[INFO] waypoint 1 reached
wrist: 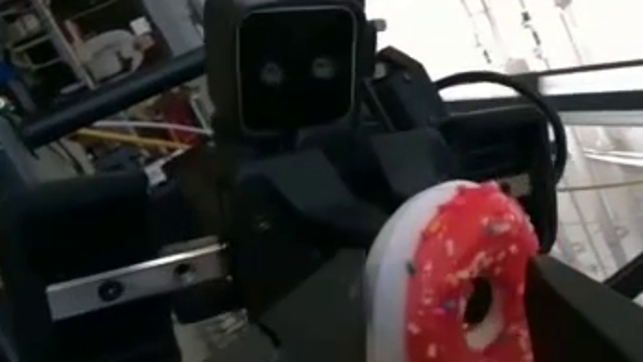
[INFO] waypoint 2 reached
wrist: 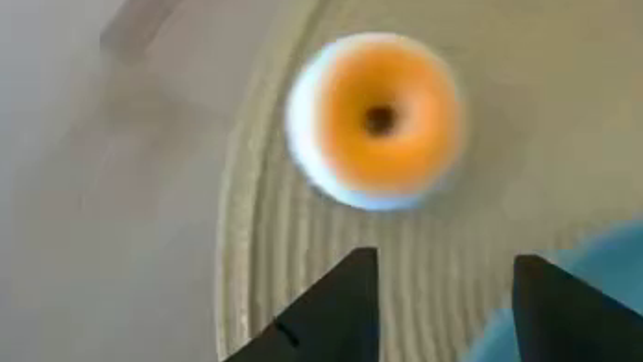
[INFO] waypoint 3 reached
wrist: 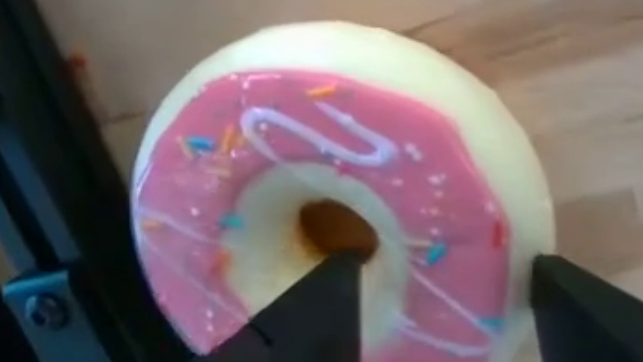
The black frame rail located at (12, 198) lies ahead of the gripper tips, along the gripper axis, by two centimetres.
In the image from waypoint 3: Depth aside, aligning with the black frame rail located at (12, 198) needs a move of nine centimetres left and one centimetre up.
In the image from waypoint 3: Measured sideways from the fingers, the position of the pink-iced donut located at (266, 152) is three centimetres left.
